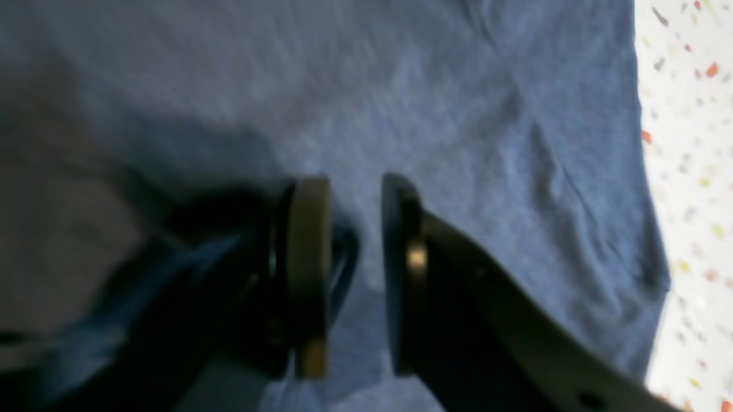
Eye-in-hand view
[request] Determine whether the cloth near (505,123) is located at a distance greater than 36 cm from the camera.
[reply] no
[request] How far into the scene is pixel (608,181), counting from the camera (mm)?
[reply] about 275 mm
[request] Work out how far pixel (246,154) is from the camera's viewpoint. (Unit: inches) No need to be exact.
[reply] about 7 in
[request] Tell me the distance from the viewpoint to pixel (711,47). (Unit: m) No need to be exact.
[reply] about 0.37 m
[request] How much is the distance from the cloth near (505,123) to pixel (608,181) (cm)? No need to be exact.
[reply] about 8 cm
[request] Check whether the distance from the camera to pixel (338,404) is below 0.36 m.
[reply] yes
